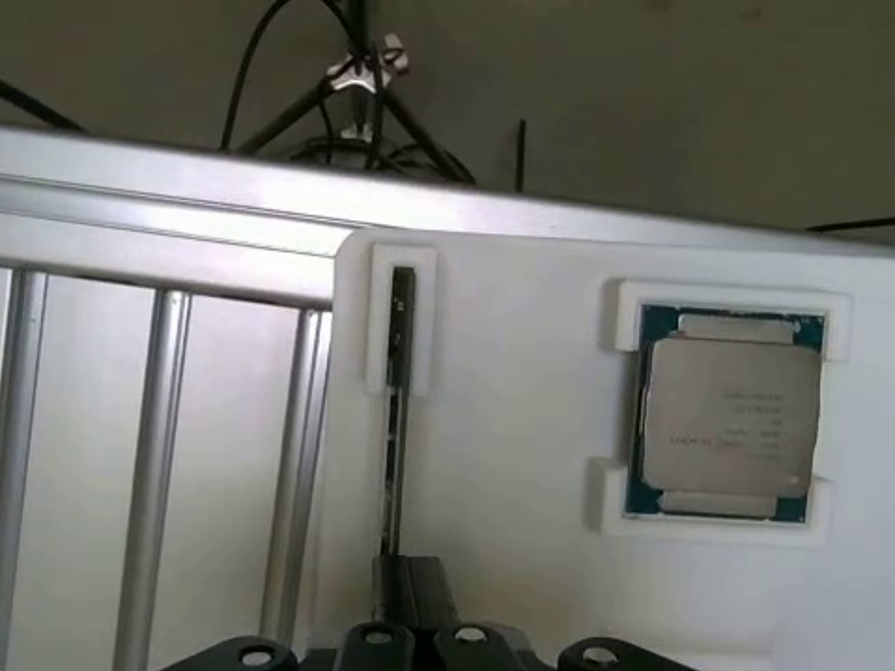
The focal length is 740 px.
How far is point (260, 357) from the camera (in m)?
0.202
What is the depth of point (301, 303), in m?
0.201
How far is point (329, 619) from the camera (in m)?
0.193
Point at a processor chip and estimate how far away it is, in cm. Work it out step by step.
Location: (727, 380)
Opposite edges: (719, 514), (732, 313)
Size in pixels = sqrt((732 - 719)^2 + (514 - 313)^2) = 201 px
Real size: about 5.0 cm
Distance = focal length * real size / size in pixels = 740 * 5.0 / 201 = 18.4 cm
